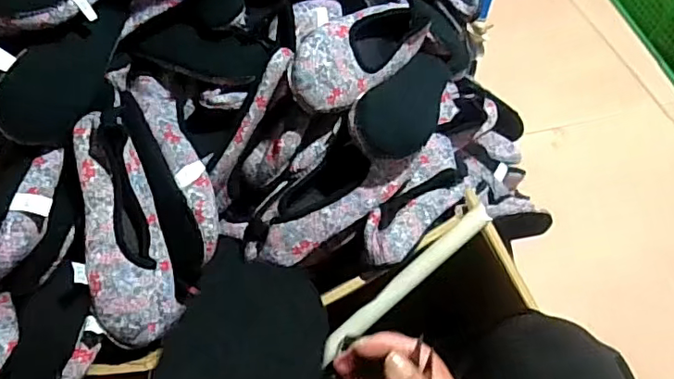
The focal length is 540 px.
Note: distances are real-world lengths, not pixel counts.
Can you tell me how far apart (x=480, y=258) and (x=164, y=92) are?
0.48 metres

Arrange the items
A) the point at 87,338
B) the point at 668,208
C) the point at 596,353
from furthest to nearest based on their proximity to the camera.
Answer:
the point at 668,208, the point at 87,338, the point at 596,353

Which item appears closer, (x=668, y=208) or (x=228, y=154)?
(x=228, y=154)

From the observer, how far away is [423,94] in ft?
2.38

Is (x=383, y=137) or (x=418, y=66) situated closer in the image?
(x=383, y=137)

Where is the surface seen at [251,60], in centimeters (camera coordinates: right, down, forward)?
(-12.0, -17.9, 73.9)

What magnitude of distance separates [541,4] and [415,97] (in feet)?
3.77

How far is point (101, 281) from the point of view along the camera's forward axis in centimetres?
54.9

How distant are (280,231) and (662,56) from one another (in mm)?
1245

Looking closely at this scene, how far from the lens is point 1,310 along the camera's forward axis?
0.54m

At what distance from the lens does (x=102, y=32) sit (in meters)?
0.80

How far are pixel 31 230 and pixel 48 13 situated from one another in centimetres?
24.5

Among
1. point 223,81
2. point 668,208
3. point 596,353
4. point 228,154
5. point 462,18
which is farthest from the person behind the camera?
point 668,208

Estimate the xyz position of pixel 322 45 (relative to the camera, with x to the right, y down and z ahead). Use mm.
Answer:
(-17, -169, 625)

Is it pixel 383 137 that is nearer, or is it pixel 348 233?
pixel 383 137

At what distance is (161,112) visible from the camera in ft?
2.21

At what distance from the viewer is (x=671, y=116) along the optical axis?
1.25 metres

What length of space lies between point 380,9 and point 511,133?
1.608ft

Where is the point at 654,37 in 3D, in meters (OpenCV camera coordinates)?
(0.830, -0.400, 1.432)

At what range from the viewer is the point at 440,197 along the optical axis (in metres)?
0.69

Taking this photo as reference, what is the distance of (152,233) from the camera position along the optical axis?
60.9 cm

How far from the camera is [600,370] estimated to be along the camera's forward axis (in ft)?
1.42

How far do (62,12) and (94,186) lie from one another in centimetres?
21.3
